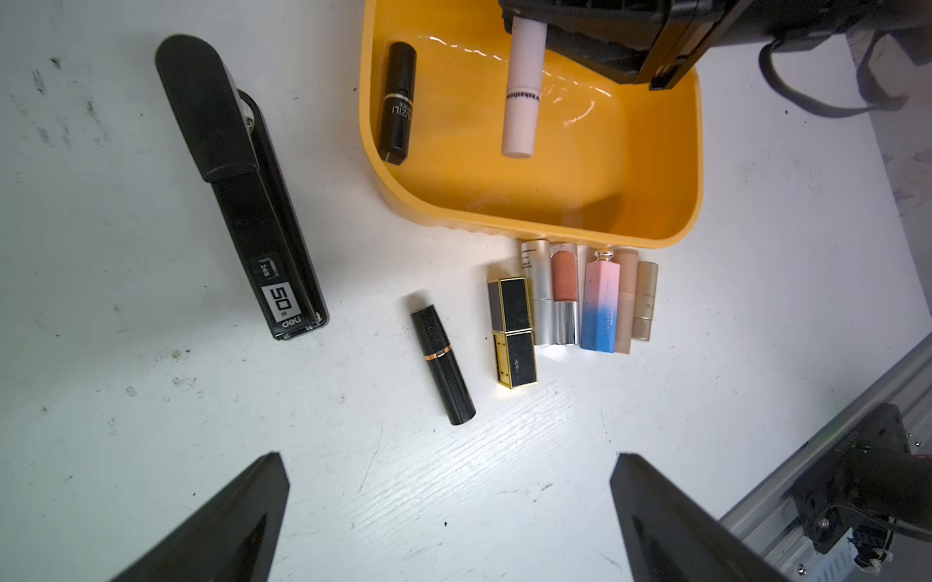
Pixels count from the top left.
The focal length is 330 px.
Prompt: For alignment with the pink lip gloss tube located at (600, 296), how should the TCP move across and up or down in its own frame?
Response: 11.4 cm right, 3.8 cm down

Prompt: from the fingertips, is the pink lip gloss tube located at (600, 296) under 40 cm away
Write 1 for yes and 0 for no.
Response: 1

